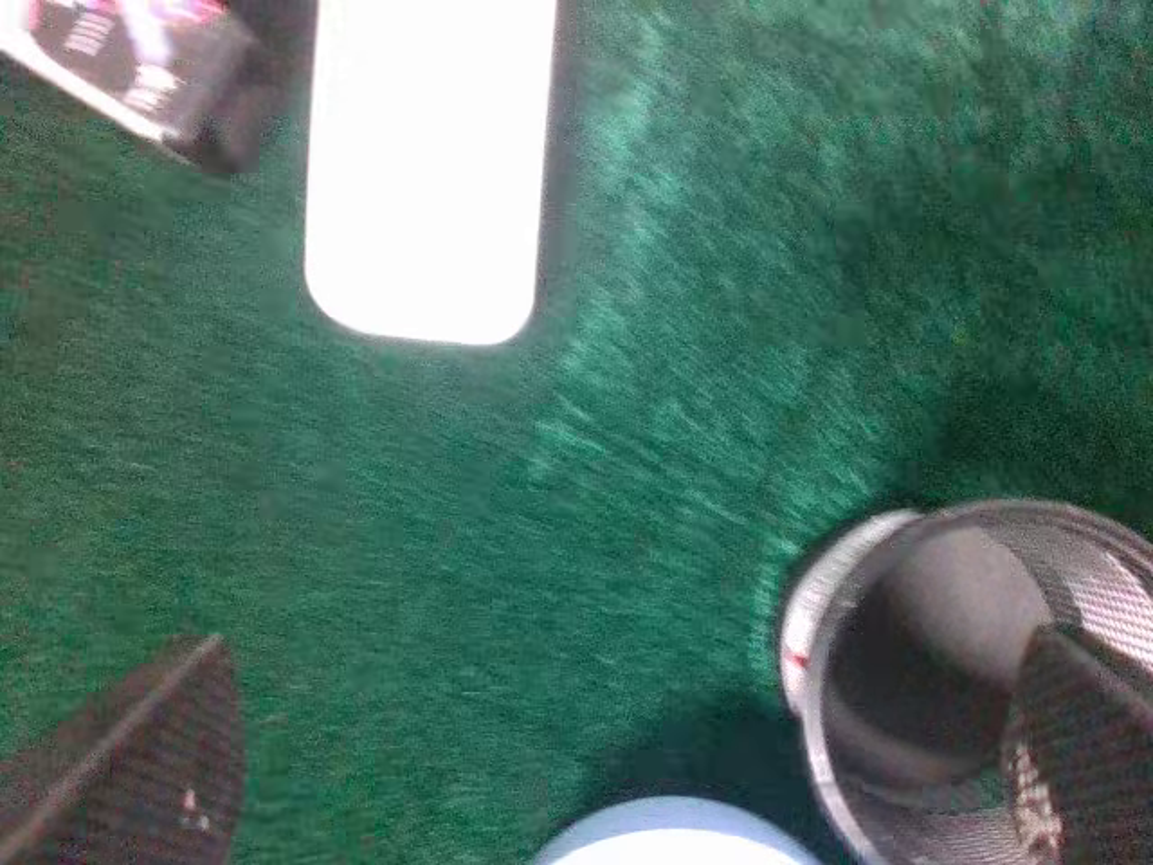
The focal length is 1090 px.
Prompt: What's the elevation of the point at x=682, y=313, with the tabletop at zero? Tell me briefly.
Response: Relative to the tabletop, the height of the point at x=682, y=313 is 0 mm.

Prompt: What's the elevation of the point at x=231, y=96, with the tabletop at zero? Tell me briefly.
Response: Measured up from the tabletop, the point at x=231, y=96 is at 18 mm.

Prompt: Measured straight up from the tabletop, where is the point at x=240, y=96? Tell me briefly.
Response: The point at x=240, y=96 is 15 mm above the tabletop.

